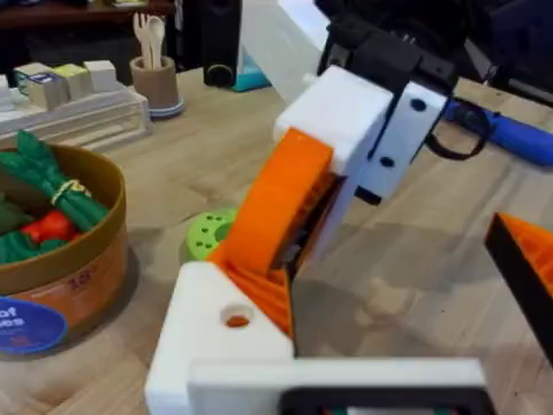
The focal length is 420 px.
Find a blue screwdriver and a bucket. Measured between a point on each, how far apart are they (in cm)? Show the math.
Blue screwdriver: pixel (528, 142), depth ≈ 60.9 cm
Bucket: pixel (29, 304), depth ≈ 25.7 cm
Offset across the image ≈ 52.9 cm
Depth offset = 60.9 - 25.7 = 35.2 cm
Distance = sqrt(offset across the image^2 + depth offset^2) = sqrt(52.9^2 + 35.2^2) = 63.5 cm
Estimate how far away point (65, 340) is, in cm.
30.1
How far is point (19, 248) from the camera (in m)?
0.282
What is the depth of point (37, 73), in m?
0.474
